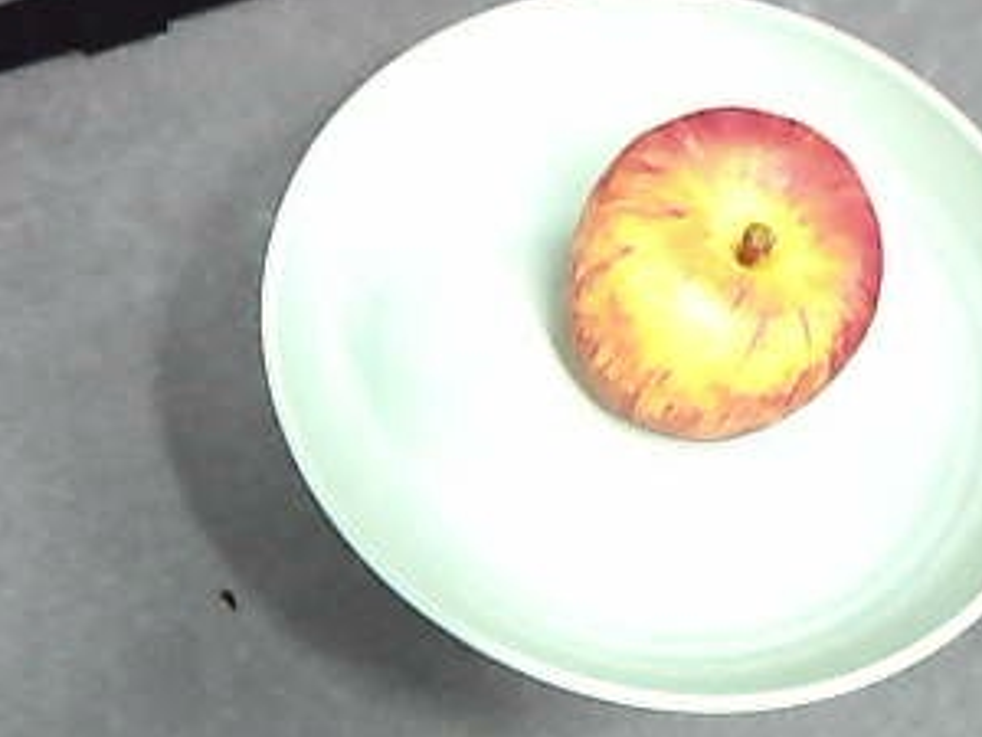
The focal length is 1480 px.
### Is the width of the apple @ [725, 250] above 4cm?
yes

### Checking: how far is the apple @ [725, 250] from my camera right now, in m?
0.331m from the camera.

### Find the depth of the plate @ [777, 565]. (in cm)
35.8cm, roughly.

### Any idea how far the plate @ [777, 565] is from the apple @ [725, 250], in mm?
roughly 77mm

